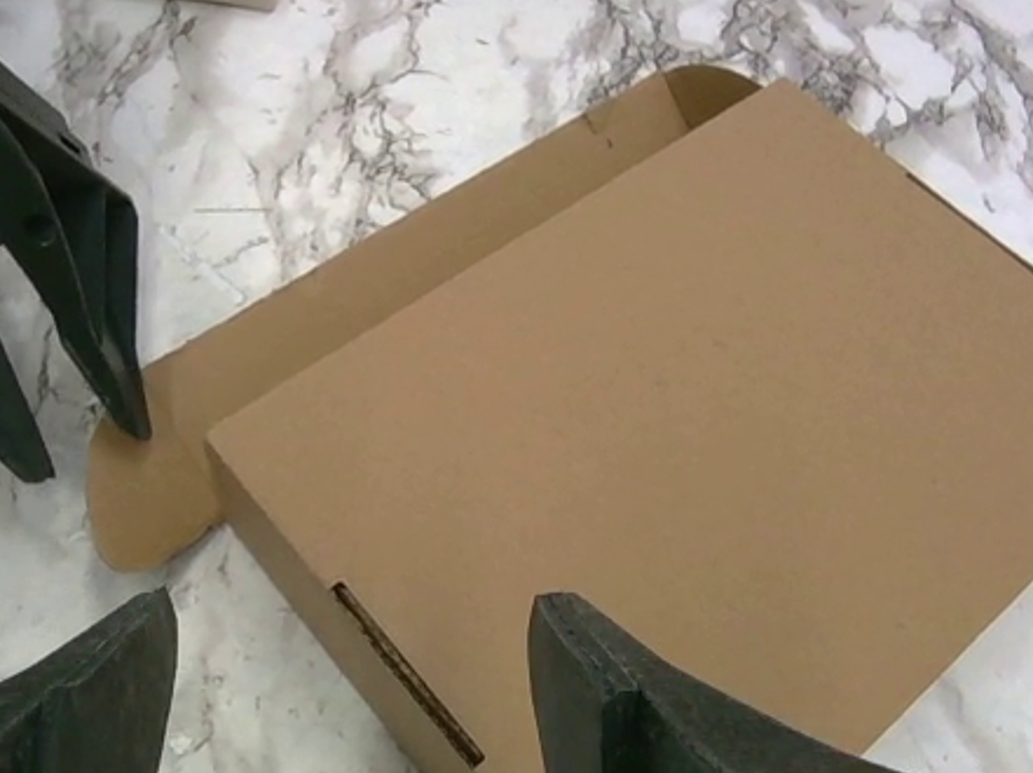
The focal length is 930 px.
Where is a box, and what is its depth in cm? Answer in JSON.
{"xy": [694, 373], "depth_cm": 28.3}
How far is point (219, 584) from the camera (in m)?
0.314
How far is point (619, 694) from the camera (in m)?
0.099
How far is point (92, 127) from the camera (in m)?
0.406
